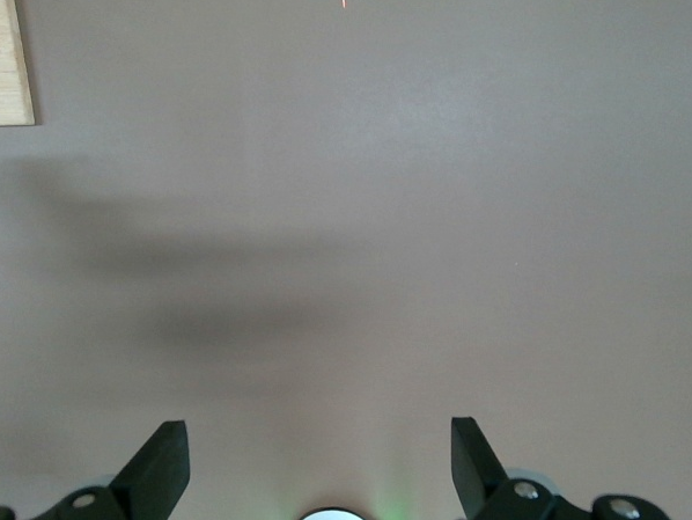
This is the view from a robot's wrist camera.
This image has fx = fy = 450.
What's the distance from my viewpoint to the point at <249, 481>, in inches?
Maybe 27.6 inches.
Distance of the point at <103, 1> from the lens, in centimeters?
56.4 centimeters.
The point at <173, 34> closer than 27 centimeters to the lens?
No.
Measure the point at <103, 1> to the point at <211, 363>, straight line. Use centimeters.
It comes to 49.9 centimeters.
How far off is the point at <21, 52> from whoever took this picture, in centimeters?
Depth: 57.6 centimeters.
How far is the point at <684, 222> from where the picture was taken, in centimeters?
Its depth is about 61.0 centimeters.
